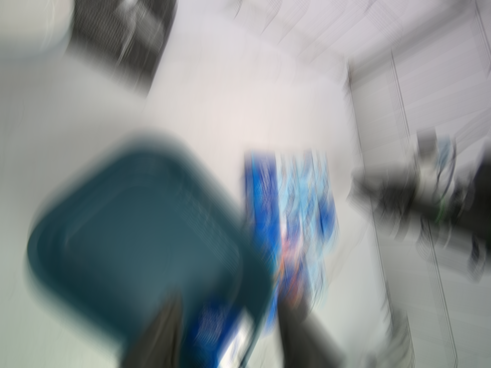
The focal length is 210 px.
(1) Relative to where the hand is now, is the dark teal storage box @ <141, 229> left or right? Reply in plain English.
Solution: Should be left.
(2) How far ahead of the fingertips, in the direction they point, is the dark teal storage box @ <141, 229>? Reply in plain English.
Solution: 14.0 cm forward.
